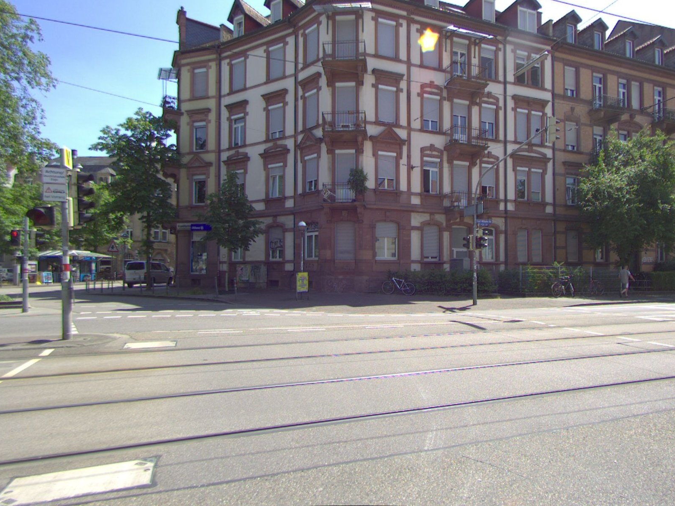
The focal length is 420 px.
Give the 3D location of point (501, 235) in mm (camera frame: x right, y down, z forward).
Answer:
(10314, -1044, 25570)

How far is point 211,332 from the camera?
33.0ft

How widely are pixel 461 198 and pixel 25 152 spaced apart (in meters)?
21.8

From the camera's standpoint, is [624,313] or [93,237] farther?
[93,237]

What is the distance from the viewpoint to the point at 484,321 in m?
11.6

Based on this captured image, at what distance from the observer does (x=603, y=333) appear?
9.41 meters

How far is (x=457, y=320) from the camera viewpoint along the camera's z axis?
1178cm

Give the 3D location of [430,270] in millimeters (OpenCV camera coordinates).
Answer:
(4847, 881, 21425)

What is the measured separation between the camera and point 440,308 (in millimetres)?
16079

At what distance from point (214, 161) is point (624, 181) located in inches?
991

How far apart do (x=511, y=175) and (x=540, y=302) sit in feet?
34.6

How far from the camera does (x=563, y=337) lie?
29.6 ft

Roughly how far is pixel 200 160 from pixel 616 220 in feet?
84.8

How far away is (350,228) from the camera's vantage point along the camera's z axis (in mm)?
22815

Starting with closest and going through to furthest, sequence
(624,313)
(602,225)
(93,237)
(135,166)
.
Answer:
(624,313) < (602,225) < (135,166) < (93,237)

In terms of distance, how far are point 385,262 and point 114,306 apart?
13183 millimetres

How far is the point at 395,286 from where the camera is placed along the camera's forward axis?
21.7 meters

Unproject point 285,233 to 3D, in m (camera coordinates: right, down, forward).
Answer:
(-3.14, -1.12, 25.39)

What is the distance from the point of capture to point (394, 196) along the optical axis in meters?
23.2

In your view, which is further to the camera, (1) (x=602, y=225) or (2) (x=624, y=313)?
(1) (x=602, y=225)

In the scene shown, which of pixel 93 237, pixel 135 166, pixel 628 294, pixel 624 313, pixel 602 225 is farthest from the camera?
pixel 93 237

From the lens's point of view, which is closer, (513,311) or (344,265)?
(513,311)

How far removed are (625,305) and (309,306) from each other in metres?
12.8
